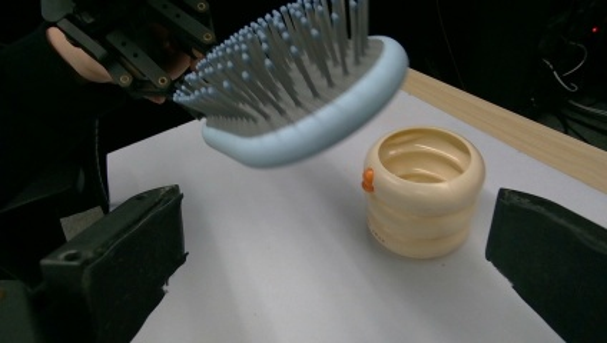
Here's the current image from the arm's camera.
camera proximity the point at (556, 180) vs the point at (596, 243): point at (596, 243)
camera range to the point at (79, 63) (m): 0.237
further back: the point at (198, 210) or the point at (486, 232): point at (198, 210)
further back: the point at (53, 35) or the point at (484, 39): point at (484, 39)
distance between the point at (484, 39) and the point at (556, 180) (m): 1.196
